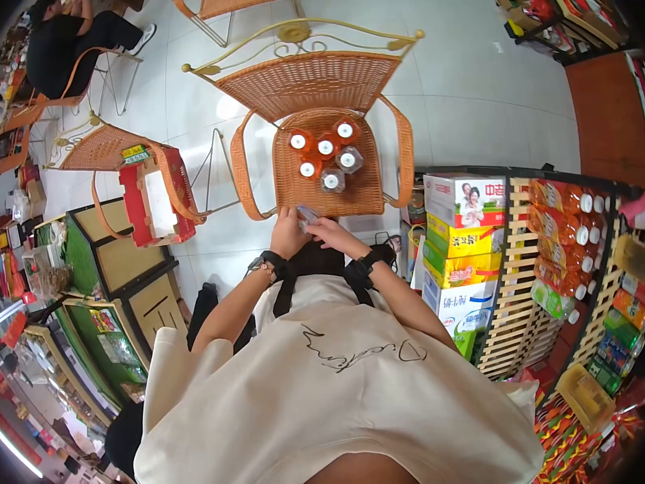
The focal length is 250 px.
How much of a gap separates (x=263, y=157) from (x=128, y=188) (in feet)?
2.46

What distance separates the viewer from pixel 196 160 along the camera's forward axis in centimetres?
123.6

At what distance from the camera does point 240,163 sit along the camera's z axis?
681 millimetres

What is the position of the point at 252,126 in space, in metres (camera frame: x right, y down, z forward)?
(-0.378, -0.624, 1.195)

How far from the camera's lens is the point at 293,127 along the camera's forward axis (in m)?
0.83

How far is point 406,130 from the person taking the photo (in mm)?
627

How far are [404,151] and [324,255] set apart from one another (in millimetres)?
417

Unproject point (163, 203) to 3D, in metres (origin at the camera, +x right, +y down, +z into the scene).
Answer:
(-0.756, -0.180, 0.988)

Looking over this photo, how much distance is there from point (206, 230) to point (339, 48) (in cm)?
142.6

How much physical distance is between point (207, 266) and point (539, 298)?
1733 mm

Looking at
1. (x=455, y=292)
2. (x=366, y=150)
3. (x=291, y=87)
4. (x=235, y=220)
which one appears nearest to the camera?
(x=291, y=87)

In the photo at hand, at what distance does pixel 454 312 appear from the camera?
77.7 cm

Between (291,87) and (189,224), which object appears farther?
(189,224)

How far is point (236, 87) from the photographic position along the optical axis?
0.47 meters

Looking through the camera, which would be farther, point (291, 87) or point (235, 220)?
point (235, 220)

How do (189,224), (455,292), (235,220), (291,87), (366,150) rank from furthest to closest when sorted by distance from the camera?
1. (235,220)
2. (189,224)
3. (366,150)
4. (455,292)
5. (291,87)

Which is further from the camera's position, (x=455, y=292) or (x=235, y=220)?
(x=235, y=220)

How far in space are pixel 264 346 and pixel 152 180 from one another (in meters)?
1.09

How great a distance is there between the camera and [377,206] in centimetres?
91.0

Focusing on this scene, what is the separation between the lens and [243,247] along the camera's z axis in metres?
1.56

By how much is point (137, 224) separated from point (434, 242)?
1.27m

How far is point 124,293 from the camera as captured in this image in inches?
39.81

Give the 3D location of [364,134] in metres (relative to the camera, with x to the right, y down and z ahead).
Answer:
(0.153, -0.384, 0.815)
